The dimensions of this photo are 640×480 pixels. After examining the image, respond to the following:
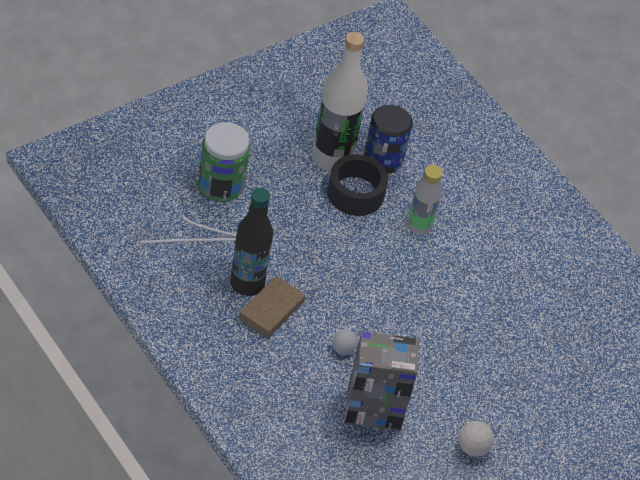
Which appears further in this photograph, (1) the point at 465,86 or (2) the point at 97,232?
(1) the point at 465,86

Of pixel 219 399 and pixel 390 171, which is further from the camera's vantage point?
pixel 390 171

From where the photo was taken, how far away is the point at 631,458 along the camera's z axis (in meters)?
2.93

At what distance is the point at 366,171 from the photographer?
3214mm

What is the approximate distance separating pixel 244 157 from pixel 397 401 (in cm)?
52.7

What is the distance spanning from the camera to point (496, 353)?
9.941 ft

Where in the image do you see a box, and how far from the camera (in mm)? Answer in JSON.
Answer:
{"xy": [381, 380], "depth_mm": 2804}

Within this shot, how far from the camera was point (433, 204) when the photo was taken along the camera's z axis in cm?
310.6

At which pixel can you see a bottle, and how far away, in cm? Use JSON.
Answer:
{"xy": [252, 246], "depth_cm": 293.6}

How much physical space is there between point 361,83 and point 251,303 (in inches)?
16.69

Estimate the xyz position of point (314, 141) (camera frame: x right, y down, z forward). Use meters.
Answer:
(-0.010, -0.175, 3.220)

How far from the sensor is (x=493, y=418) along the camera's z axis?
116.06 inches

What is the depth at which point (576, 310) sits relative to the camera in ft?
10.19

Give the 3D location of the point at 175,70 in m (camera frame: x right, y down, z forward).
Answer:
(-0.365, -0.429, 4.575)

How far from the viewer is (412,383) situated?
2.80m

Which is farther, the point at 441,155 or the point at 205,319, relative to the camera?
the point at 441,155

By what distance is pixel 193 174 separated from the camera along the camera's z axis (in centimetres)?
319.2

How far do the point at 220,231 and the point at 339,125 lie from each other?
27.7cm

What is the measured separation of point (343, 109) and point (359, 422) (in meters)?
0.56
